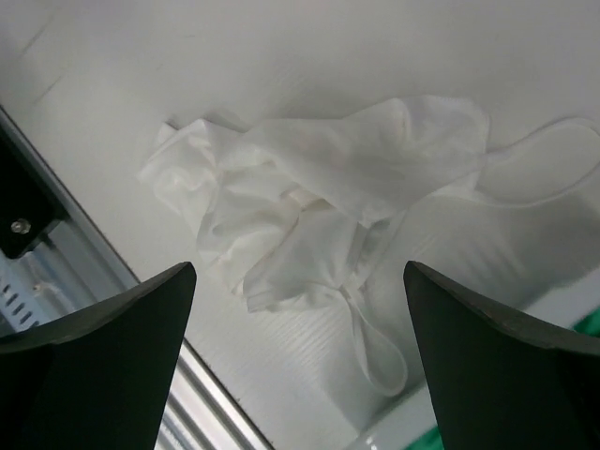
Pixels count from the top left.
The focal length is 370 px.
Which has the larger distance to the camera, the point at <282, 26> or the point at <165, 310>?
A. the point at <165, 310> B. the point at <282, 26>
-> B
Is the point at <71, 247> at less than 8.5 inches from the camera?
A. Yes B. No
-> B
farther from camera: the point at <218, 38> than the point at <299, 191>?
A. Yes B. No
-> A
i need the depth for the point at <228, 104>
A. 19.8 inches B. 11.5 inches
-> B
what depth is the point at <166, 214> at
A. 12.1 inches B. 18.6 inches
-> A
